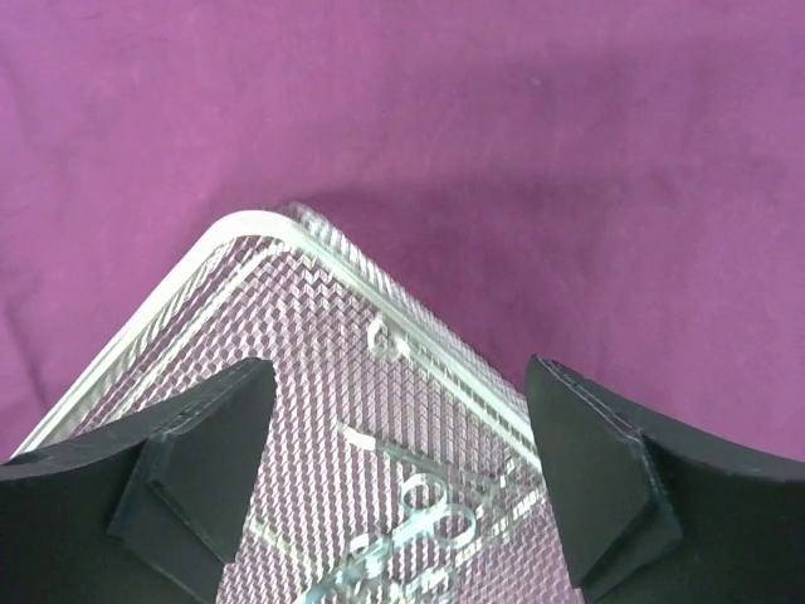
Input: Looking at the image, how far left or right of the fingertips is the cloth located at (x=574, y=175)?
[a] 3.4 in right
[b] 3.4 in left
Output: [a]
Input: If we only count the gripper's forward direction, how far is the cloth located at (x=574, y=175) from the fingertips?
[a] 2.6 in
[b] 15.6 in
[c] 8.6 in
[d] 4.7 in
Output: [d]
